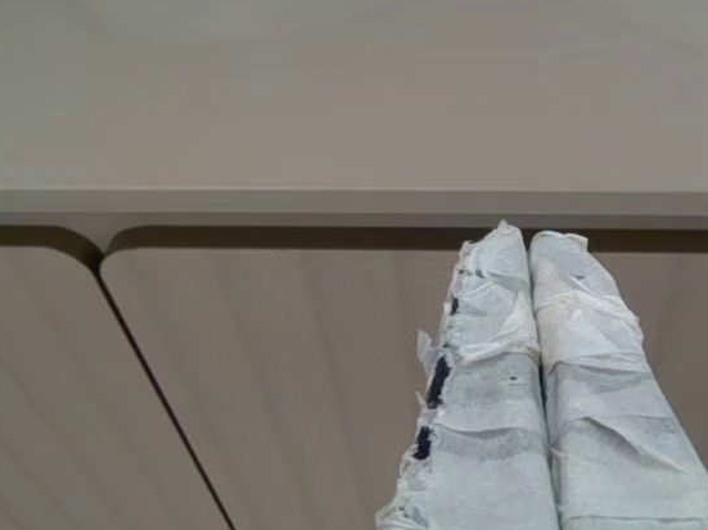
nearer item, the spot at (233,395) vs the spot at (3,161) = spot at (3,161)
range to the counter near (456,69) (inches) = 17
depth reading for the spot at (95,243) (inches) = 17
the spot at (282,117) range from camera (inches) = 17
